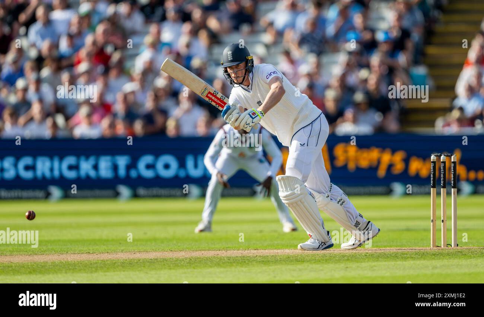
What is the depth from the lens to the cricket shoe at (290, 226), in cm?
1146.9
